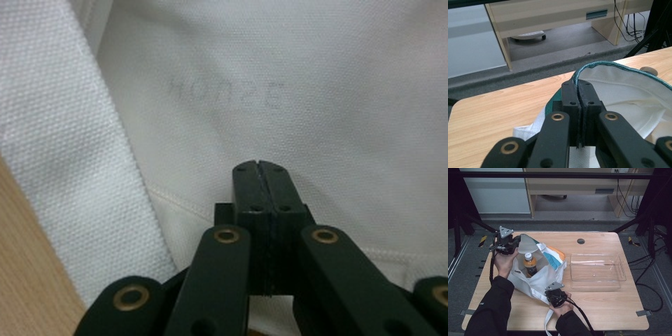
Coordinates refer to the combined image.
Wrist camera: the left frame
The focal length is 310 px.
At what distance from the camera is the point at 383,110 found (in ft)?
0.326

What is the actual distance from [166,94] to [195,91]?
0.014m

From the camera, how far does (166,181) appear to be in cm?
12.1

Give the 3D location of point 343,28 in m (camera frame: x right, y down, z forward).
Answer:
(0.041, -0.047, 0.102)

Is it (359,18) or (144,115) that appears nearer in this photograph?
(359,18)

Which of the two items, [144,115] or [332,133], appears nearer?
[332,133]

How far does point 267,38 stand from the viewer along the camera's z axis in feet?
0.372

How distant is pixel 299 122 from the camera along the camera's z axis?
0.110 metres

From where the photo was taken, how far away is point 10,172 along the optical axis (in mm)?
127

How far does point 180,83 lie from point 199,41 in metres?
0.019

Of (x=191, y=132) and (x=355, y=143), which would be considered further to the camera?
(x=191, y=132)

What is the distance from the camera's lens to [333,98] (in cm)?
10.5

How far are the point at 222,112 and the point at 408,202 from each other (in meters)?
0.074

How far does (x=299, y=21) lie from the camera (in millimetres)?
108

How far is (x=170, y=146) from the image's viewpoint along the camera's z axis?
0.410 ft

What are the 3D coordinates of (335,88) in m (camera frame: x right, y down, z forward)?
(0.039, -0.027, 0.104)

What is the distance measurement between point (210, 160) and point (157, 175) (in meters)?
0.022
